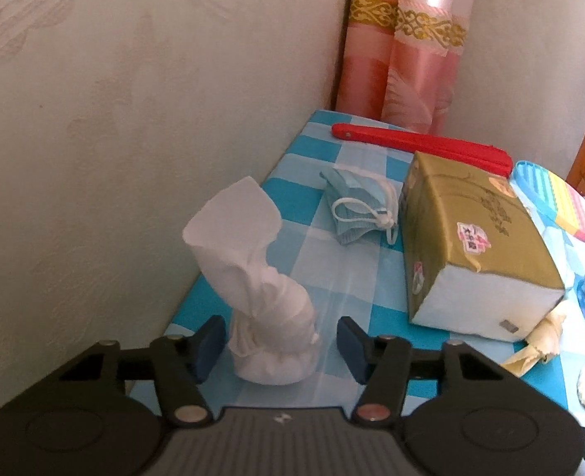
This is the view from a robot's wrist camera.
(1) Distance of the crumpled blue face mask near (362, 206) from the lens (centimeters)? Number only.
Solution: 20.5
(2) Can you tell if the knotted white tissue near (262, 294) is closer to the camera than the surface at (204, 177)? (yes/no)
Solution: Yes.
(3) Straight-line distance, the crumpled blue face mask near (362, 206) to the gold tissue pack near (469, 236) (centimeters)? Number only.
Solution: 7.5
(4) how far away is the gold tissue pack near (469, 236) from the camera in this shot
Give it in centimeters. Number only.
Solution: 15.2
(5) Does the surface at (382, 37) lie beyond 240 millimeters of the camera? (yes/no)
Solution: Yes.
